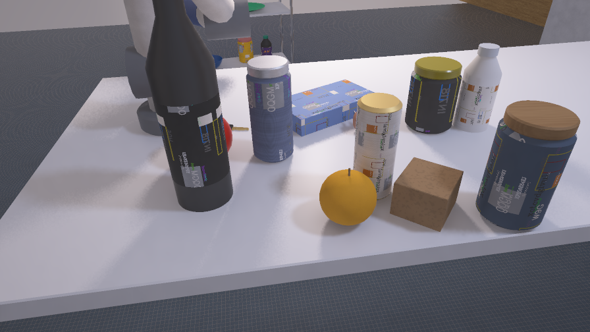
### At what distance from the camera does the spot at pixel x=147, y=264 appear?
436mm

### How big is the depth gap between the box at x=325, y=106 and the spot at pixel x=255, y=78?
160mm

### Which has the larger distance to the camera, the jar at x=270, y=107 or the spot at pixel x=506, y=157?
the jar at x=270, y=107

### What is the Euclidean distance between the spot at pixel x=147, y=264 and the spot at pixel x=506, y=157?
413mm

